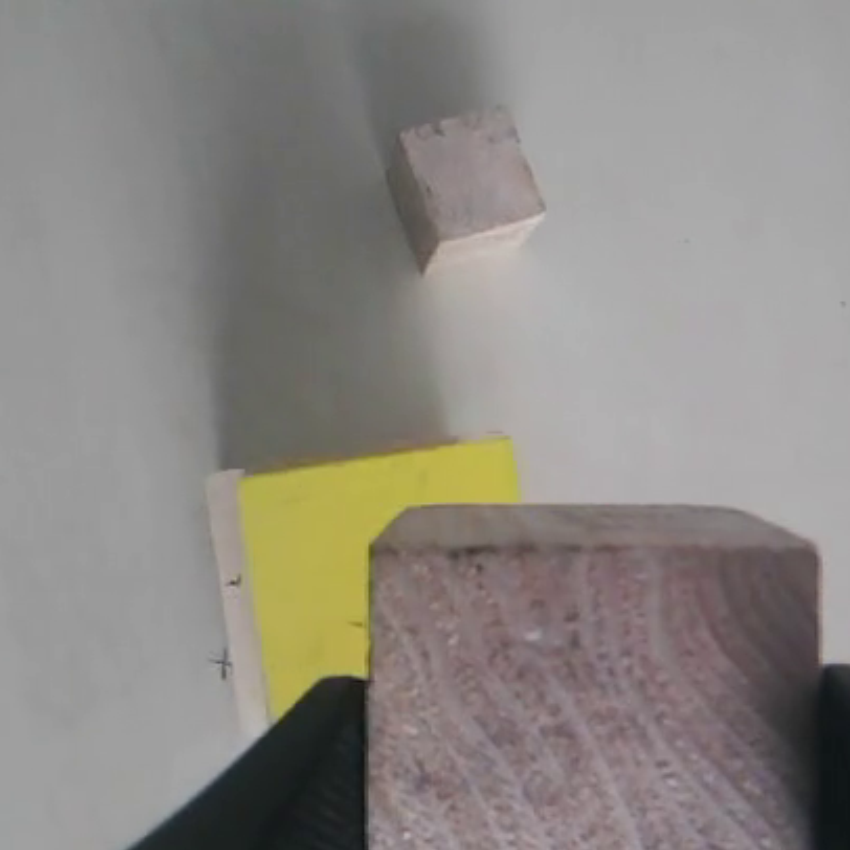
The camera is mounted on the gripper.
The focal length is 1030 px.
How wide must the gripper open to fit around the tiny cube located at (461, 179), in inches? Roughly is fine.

2in

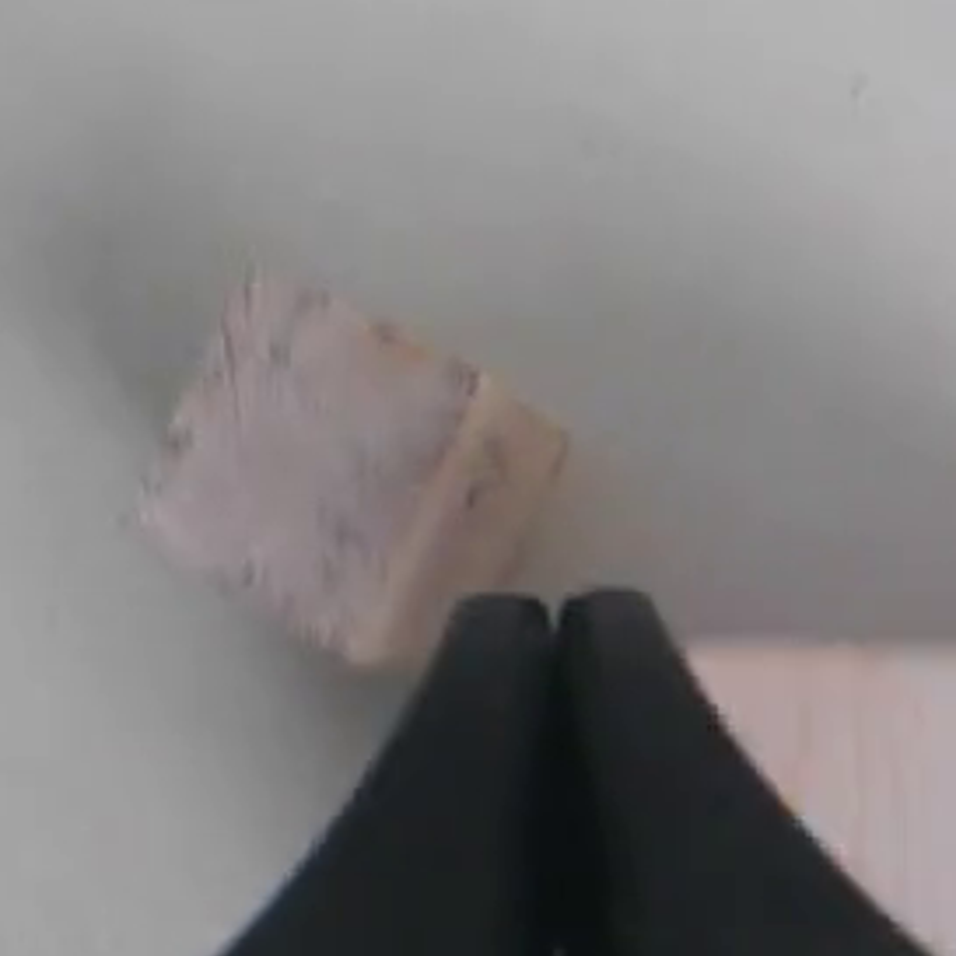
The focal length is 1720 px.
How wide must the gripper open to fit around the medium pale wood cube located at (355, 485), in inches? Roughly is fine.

2in

